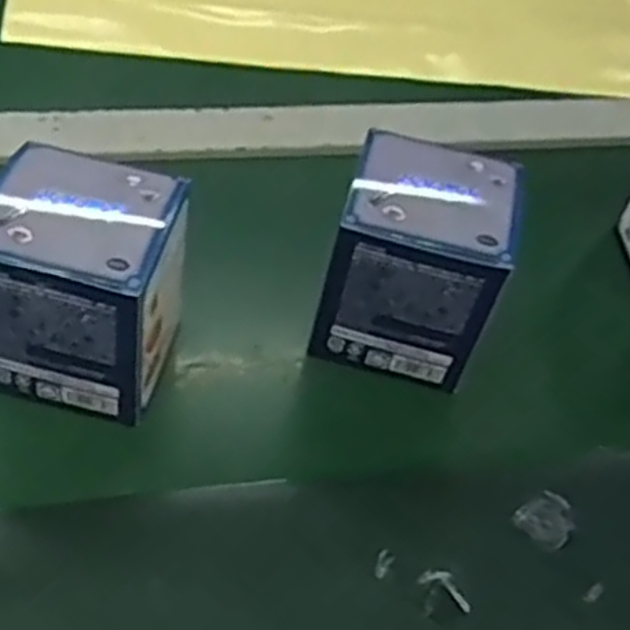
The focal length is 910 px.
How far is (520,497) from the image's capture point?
535 mm

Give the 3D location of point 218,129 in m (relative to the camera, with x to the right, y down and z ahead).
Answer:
(-0.064, -0.119, 0.599)

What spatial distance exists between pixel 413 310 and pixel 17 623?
0.239 m

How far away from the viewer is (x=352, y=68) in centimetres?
68.3

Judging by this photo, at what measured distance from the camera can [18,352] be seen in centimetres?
41.3

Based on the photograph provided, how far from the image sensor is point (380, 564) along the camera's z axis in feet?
1.329

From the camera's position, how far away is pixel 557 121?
2.237 ft

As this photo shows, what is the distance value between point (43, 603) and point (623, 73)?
610mm

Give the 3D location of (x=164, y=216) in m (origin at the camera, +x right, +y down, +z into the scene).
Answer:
(-0.068, -0.043, 0.408)

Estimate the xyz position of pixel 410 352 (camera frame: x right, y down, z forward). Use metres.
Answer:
(0.048, 0.020, 0.474)

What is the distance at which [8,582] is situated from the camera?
15.54 inches

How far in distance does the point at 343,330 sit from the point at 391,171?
0.084m

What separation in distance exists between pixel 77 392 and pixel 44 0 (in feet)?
1.157

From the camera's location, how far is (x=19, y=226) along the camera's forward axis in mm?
384

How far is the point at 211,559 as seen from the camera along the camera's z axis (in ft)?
1.318

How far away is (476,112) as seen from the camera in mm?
649

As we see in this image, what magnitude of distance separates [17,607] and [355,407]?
0.237 meters
